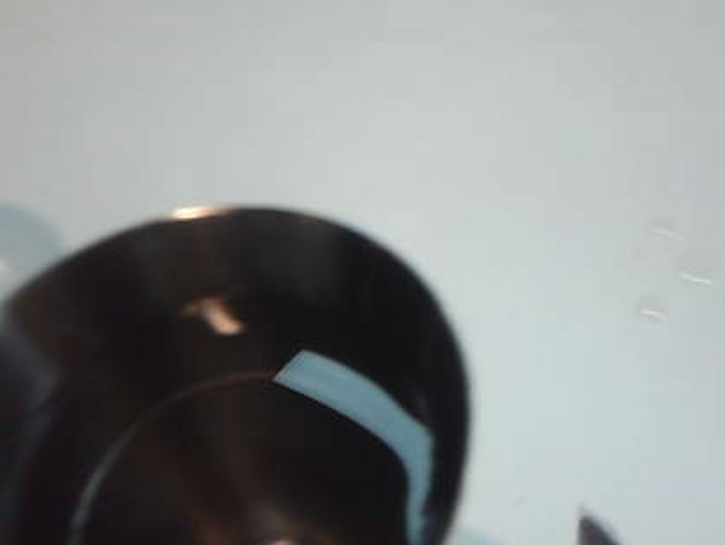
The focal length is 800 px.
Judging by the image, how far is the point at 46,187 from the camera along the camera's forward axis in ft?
0.884

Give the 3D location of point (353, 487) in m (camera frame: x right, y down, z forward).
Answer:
(-0.002, 0.047, 0.179)

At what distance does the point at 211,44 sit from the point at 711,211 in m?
0.197

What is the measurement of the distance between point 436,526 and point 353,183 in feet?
0.376

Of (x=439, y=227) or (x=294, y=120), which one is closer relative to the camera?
(x=439, y=227)

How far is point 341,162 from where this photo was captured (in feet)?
0.860

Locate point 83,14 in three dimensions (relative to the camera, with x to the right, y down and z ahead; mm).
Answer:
(-118, -109, 338)

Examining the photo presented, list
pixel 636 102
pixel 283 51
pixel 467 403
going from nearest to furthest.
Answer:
pixel 467 403, pixel 636 102, pixel 283 51

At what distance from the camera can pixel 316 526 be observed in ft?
0.574

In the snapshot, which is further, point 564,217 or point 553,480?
point 564,217

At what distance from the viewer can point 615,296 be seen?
0.215m

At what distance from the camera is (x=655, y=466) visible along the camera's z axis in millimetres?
184

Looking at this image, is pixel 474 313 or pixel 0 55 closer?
pixel 474 313

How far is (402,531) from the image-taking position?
175 mm

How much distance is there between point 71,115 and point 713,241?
0.731 ft

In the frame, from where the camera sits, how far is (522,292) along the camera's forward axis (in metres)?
0.220

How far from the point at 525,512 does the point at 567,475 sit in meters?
0.013

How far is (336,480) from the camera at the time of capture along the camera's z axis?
0.179 metres

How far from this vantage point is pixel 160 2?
339mm

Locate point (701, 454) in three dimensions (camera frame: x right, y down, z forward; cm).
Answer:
(7.8, 4.2, 18.5)

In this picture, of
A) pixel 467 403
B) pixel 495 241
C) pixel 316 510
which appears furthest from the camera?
pixel 495 241

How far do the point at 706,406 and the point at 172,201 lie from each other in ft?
0.550

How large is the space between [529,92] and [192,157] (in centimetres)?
11.9
